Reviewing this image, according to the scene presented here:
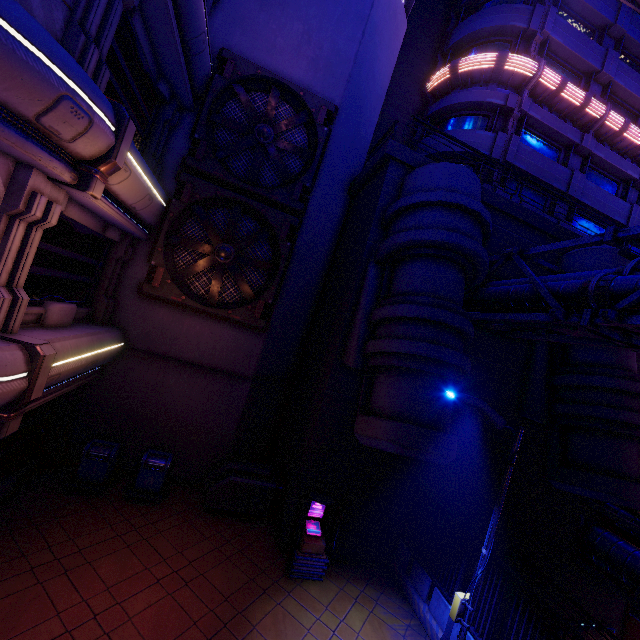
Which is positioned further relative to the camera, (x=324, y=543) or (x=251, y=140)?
(x=251, y=140)

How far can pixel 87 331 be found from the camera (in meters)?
8.48

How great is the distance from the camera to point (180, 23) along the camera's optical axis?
805 cm

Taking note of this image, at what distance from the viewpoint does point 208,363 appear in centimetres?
1135

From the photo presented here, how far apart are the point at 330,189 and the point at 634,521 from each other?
17.0 m

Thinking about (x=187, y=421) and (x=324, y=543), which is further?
(x=187, y=421)

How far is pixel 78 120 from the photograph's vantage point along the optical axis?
508cm

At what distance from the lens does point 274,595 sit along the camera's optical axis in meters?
7.83

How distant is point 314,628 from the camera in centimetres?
729

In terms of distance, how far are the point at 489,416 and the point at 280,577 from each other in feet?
22.6

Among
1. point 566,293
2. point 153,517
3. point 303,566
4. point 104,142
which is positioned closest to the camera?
point 104,142

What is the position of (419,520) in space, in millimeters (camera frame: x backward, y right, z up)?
(-9820, 3054, -6153)

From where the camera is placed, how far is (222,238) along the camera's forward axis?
10820mm

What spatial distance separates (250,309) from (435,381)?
6.19 meters

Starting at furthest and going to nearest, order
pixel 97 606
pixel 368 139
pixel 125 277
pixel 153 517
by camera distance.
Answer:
1. pixel 368 139
2. pixel 125 277
3. pixel 153 517
4. pixel 97 606

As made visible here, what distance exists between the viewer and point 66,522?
805 cm

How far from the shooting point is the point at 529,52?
17812mm

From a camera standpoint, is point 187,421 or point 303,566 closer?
point 303,566

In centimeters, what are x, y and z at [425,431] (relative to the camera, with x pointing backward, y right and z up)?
(-743, 245, -259)

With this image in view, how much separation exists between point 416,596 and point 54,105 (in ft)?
43.5

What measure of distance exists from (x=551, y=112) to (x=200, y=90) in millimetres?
19467

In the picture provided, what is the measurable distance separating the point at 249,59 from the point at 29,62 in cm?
934

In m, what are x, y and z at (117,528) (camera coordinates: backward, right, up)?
(-8.37, -5.29, -5.45)
